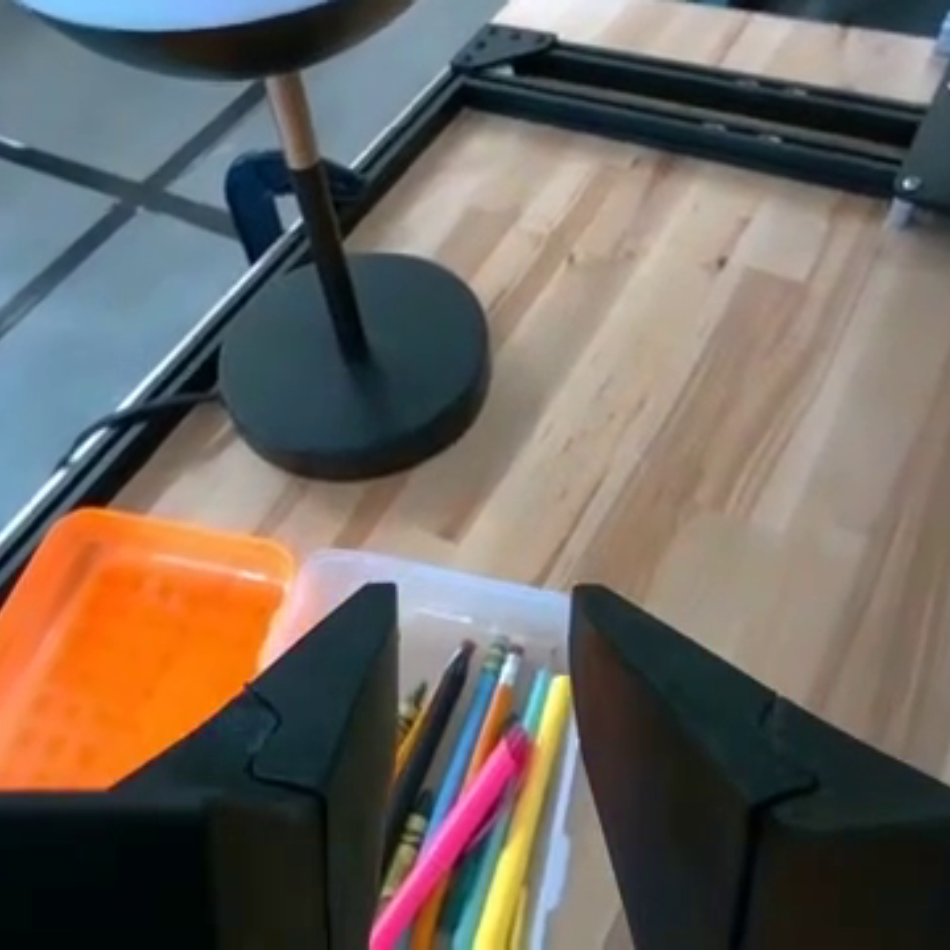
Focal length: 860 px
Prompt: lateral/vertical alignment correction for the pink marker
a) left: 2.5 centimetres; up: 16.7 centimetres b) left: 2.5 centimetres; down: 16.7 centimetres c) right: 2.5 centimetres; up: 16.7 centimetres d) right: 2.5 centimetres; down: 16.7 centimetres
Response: d

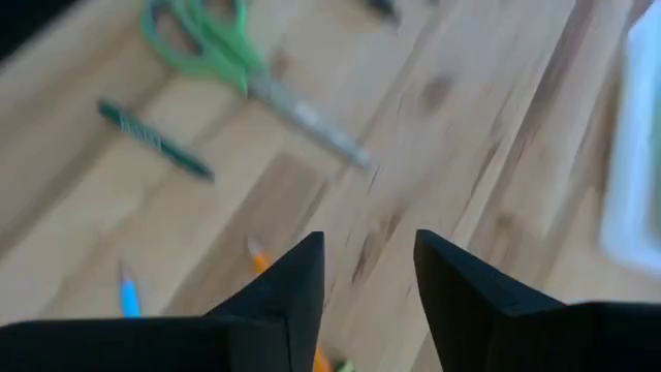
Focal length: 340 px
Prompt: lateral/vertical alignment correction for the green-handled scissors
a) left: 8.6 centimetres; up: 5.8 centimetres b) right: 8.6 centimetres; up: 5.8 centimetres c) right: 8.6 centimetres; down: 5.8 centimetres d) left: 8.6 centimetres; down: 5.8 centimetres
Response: a

